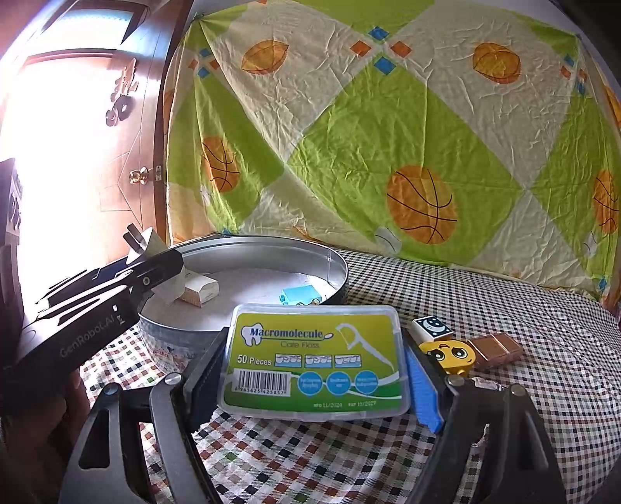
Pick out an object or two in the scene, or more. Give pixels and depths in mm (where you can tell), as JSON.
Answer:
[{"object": "green-labelled floss pick box", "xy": [318, 357], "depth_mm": 91}, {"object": "moon-print cube", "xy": [432, 328], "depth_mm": 221}, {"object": "yellow face toy", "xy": [450, 355], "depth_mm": 179}, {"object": "brown block", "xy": [495, 349], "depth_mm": 196}, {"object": "tin", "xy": [338, 268]}, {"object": "light blue block", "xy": [301, 295], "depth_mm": 269}]

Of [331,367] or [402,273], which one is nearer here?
[331,367]

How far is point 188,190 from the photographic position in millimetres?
660

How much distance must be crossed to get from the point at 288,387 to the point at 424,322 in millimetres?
198

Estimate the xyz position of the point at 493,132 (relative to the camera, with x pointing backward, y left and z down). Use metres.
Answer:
(-0.321, -0.367, -0.275)

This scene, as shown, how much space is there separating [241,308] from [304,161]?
47.3 centimetres

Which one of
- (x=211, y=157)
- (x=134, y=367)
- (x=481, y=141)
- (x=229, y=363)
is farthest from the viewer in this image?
(x=211, y=157)

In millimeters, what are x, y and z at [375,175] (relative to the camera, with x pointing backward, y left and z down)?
(-452, -127, -189)

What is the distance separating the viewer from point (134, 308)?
0.283ft

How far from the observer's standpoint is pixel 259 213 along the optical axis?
596 mm

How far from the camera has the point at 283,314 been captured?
0.103 metres

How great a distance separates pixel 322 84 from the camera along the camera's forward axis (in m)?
0.415

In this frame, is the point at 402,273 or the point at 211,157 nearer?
the point at 402,273

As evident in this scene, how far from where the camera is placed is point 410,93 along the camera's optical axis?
0.361 meters

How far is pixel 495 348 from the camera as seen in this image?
197 mm

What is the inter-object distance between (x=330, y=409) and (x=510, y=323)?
34.7 centimetres

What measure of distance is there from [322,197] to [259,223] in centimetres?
18.6

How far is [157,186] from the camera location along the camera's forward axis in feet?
2.163
